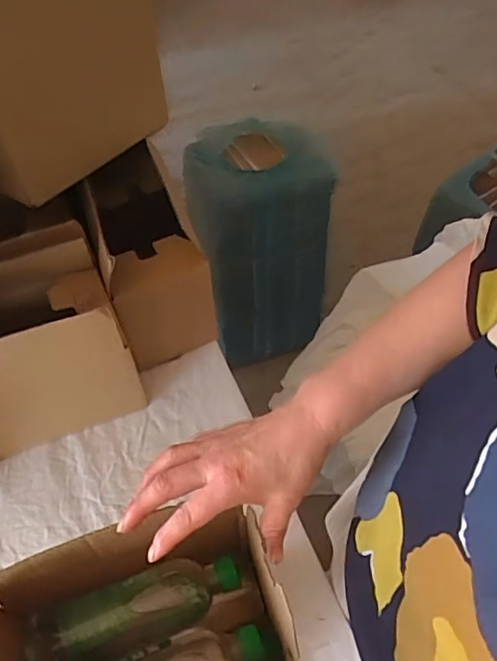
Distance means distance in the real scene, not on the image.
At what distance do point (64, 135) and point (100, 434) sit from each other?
0.42 m

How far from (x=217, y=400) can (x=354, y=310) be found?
41.5cm

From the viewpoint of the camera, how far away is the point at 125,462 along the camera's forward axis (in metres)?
0.70

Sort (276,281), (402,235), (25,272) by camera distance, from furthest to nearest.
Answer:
(402,235) → (276,281) → (25,272)

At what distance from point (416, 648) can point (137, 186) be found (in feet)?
2.08

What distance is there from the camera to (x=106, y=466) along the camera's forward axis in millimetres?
698

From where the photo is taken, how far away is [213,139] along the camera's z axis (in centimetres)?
131.0

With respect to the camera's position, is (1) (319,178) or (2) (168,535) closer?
(2) (168,535)

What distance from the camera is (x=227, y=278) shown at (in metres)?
1.37

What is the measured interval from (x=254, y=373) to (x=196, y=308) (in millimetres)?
850

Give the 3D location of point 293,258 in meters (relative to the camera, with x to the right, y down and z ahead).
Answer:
(0.114, -0.182, 1.387)

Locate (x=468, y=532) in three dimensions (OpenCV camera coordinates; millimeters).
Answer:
(111, 102, 273)

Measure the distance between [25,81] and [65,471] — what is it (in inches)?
19.40

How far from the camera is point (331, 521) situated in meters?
0.57

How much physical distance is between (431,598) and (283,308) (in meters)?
1.21

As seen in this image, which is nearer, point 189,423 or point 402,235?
point 189,423

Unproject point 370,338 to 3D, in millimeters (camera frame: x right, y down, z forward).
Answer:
(93, 6, 413)

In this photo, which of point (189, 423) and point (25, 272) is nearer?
point (25, 272)

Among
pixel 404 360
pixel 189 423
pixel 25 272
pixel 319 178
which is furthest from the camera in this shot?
pixel 319 178

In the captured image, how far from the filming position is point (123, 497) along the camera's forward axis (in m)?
0.68

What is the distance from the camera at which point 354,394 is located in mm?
394

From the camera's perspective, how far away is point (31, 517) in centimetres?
66.4

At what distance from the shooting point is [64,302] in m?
0.65
